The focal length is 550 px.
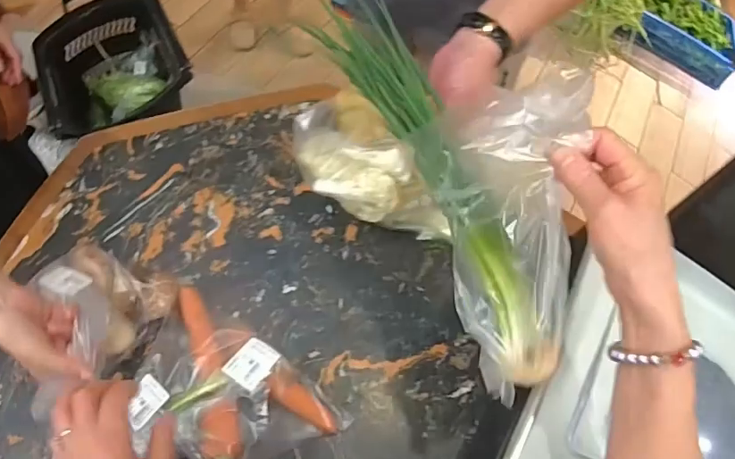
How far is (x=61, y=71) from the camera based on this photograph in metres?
1.39

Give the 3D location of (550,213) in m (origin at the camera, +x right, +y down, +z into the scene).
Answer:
(0.125, -0.013, 0.363)

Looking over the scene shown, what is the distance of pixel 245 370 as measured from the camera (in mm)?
500

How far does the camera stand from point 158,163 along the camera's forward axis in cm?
66.9

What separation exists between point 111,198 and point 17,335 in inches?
11.09

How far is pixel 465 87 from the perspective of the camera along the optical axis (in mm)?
488

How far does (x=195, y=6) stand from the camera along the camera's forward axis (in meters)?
1.98

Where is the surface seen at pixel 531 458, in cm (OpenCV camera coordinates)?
(13.5, 18.7, 41.1)

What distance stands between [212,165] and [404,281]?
282 millimetres

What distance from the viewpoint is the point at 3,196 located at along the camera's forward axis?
1.33m

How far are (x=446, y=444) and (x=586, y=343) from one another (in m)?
0.20

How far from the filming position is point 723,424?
447 mm

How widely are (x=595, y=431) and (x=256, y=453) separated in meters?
0.34

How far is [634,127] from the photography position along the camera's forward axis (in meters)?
1.91

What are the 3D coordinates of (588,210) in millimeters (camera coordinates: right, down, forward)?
(137, -14, 322)

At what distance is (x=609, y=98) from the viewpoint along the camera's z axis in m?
1.99
